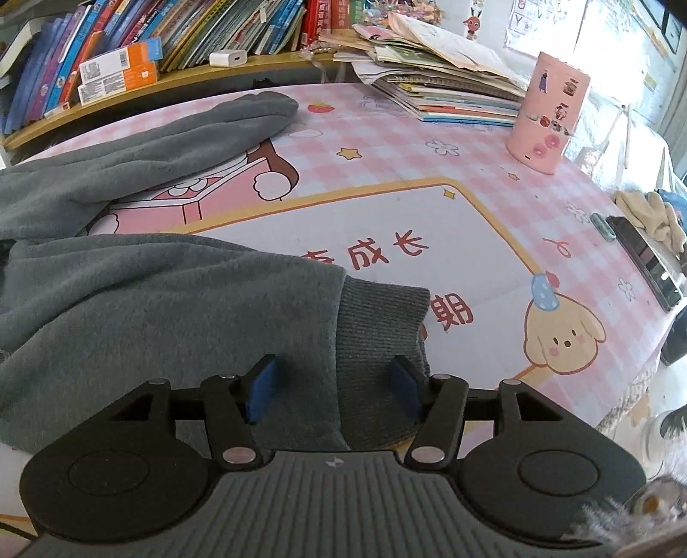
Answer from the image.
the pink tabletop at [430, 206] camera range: 26.5 cm
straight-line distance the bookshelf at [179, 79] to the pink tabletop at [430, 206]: 44.1 cm
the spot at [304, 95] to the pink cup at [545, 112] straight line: 34.1 cm
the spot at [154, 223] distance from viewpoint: 23.2 cm
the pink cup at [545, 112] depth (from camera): 28.8 cm
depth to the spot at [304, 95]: 42.3 cm
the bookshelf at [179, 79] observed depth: 39.5 cm
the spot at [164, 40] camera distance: 37.3 cm
